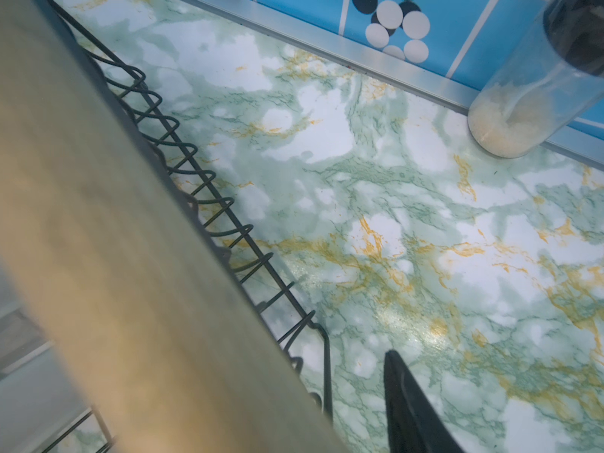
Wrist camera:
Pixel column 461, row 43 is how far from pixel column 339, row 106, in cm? 12.3
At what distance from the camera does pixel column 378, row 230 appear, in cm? 21.7
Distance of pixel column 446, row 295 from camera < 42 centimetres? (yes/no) Yes.
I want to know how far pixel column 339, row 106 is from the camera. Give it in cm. 23.1
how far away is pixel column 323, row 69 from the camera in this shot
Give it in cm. 23.6
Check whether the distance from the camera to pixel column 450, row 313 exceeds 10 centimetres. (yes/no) Yes.
